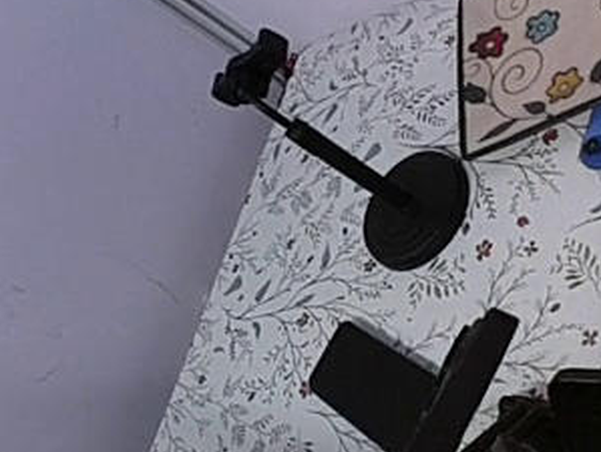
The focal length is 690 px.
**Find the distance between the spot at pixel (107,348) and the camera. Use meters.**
0.819

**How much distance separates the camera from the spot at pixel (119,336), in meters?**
0.830

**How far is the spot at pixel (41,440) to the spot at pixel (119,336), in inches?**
6.5

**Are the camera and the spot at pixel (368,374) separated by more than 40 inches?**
no

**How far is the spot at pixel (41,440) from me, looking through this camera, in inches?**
29.9

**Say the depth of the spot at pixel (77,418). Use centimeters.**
78.9

